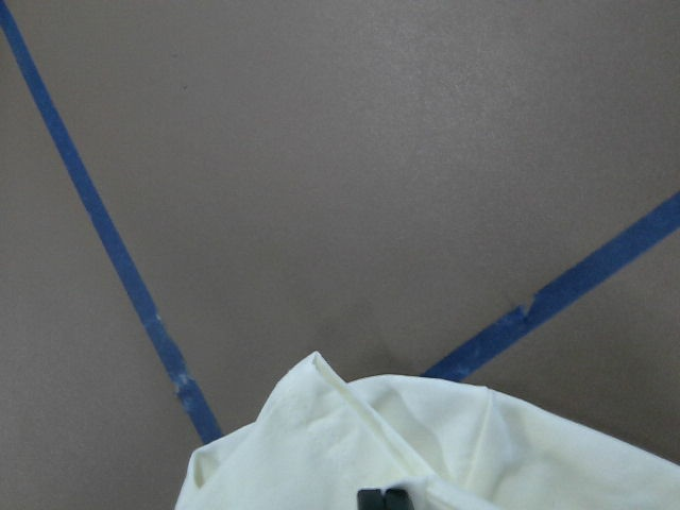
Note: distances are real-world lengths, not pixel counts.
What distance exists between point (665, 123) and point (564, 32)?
0.054 m

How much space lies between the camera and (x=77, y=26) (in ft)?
0.955

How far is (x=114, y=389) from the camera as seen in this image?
0.229m

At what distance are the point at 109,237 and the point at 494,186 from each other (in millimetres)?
187

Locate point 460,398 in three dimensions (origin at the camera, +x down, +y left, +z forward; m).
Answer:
(0.050, -0.041, 0.170)

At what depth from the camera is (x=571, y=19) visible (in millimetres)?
197

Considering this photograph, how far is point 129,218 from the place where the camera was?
248 millimetres

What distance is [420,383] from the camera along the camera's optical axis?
0.177 m

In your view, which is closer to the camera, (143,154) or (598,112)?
(598,112)

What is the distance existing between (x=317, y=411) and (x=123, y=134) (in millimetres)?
180

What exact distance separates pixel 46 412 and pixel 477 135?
0.782 feet

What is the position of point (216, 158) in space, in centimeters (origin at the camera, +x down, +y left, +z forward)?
(-4.6, 6.1, 23.9)

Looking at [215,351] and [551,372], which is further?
[215,351]

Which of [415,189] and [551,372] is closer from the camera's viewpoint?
[551,372]

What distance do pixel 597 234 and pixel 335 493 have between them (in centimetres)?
13.3

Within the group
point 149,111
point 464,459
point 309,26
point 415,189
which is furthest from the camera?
point 149,111

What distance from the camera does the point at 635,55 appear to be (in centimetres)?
18.6

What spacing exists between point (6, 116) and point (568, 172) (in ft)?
1.020

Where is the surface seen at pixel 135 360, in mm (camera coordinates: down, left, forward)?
(50, 96, 229)

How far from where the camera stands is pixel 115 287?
0.792ft

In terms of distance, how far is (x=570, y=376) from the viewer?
0.169 m

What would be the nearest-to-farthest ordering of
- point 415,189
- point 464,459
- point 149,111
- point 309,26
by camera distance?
point 464,459, point 415,189, point 309,26, point 149,111

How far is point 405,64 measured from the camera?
0.711ft
